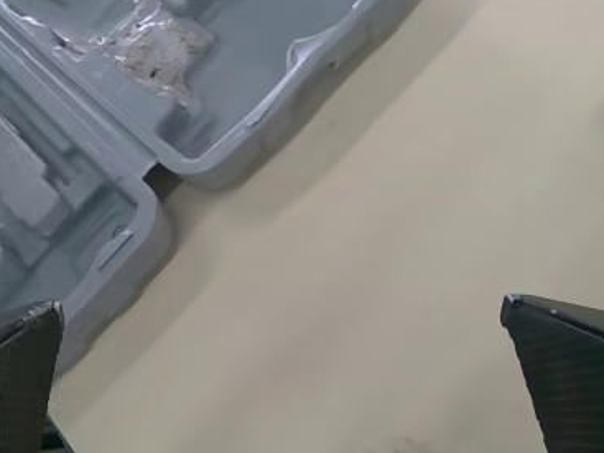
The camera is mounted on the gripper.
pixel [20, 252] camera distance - 9 in.
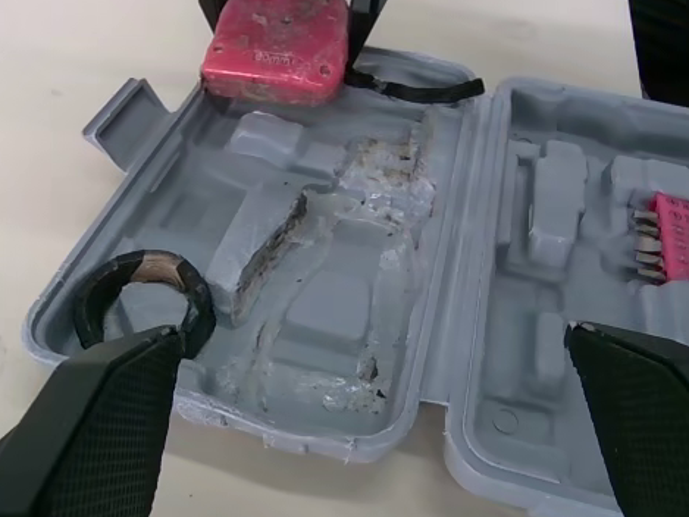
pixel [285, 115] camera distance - 10 in.
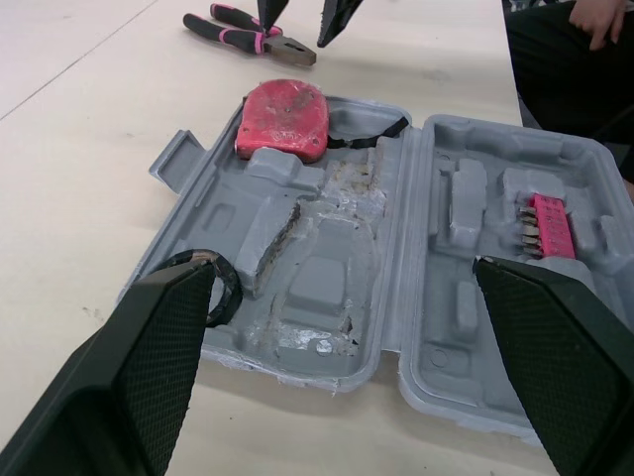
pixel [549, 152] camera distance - 10 in.
